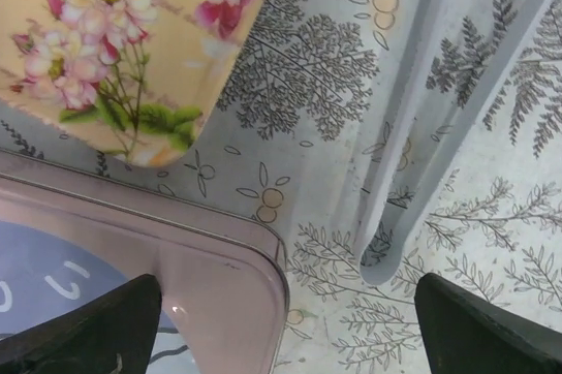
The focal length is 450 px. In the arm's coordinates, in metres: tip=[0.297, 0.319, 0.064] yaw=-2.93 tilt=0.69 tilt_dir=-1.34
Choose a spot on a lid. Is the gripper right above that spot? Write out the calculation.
Lid: at (1, 249)
Spot straight below the gripper: (288, 279)
Gap right in the image: about -0.095 m
Gap up in the image: about 0.012 m
Image right, in the arm's axes = (cos(yaw), sin(yaw)) = (cos(-2.93), sin(-2.93)) = (-0.978, -0.210)
Image up, in the arm's axes = (-sin(yaw), cos(yaw)) = (0.210, -0.978)
Move = gap right * image right + gap up * image up = -0.095 * (-0.978, -0.210) + 0.012 * (0.210, -0.978) = (0.095, 0.008) m
Target = tip + move = (0.297, 0.319) + (0.095, 0.008) = (0.392, 0.327) m
Length of the move = sqrt(0.095^2 + 0.008^2) = 0.095 m
Lined up (within 0.02 m)? 0.095 >= 0.02, so no
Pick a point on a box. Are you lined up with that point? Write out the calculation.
Box: at (101, 53)
Spot straight below the gripper: (288, 279)
Gap right in the image: about -0.079 m
Gap up in the image: about 0.084 m
Image right, in the arm's axes = (cos(yaw), sin(yaw)) = (cos(-2.93), sin(-2.93)) = (-0.978, -0.210)
Image up, in the arm's axes = (-sin(yaw), cos(yaw)) = (0.210, -0.978)
Move = gap right * image right + gap up * image up = -0.079 * (-0.978, -0.210) + 0.084 * (0.210, -0.978) = (0.095, -0.066) m
Target = tip + move = (0.297, 0.319) + (0.095, -0.066) = (0.392, 0.253) m
Length of the move = sqrt(0.095^2 + (-0.066)^2) = 0.116 m
Lined up (within 0.02 m)? 0.116 >= 0.02, so no
